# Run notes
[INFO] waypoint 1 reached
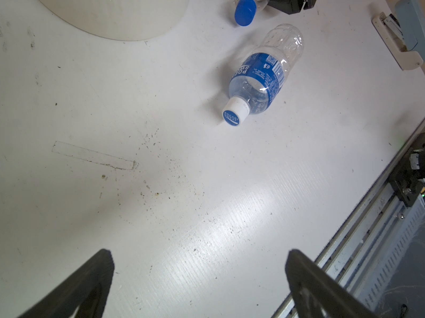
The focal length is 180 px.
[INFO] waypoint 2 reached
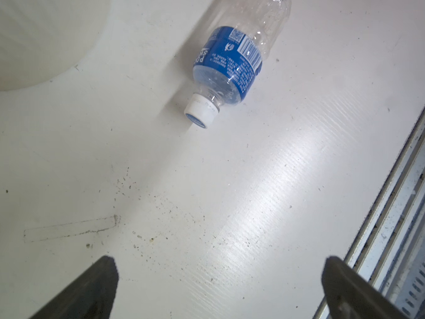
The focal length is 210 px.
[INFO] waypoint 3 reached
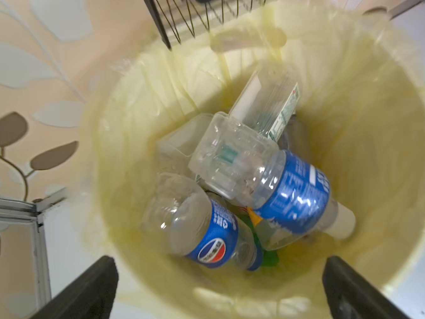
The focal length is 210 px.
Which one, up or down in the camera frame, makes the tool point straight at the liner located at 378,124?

up

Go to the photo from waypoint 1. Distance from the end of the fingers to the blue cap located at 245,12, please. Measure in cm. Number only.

33.1

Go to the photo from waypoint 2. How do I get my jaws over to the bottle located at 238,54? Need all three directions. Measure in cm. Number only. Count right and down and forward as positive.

1.9, -7.2, 15.4

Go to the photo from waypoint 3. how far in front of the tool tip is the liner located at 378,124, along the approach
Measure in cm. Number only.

12.0

